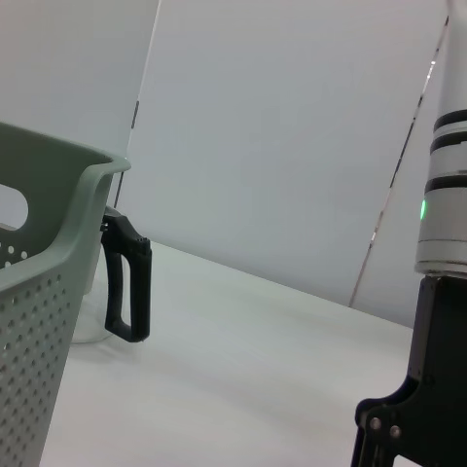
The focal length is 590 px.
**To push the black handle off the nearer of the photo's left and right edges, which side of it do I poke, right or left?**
Right.

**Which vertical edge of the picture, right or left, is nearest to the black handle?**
Left.

